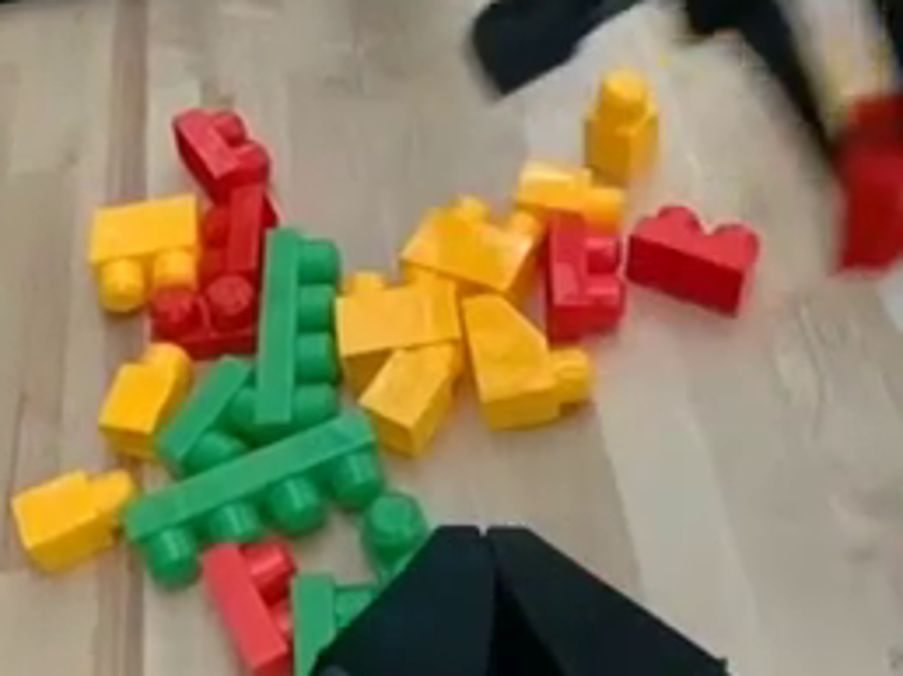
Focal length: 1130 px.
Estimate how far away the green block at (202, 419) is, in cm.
60.0
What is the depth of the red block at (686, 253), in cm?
57.0
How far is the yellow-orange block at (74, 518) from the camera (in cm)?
54.5
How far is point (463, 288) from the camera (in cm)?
59.6
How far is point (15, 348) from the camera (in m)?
0.646
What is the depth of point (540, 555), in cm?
9.7
